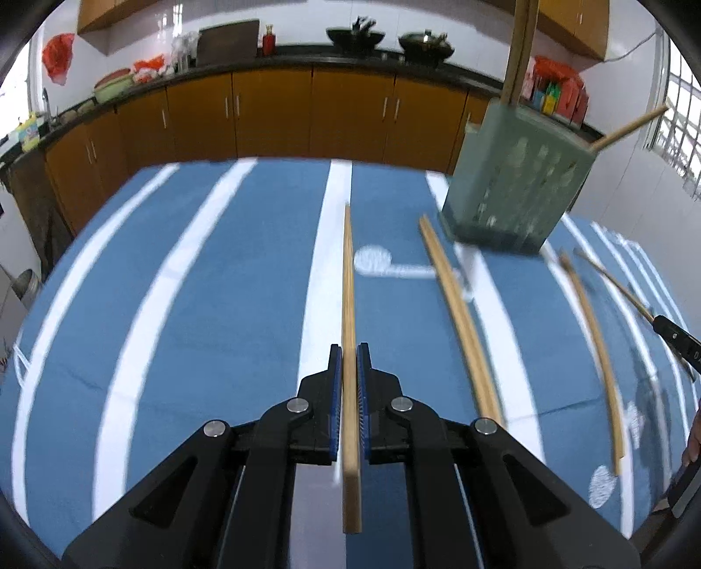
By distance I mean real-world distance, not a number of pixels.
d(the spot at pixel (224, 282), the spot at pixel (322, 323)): 8 cm
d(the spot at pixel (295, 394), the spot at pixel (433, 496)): 11 cm
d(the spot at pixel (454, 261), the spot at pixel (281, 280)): 15 cm
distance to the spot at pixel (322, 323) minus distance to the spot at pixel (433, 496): 14 cm
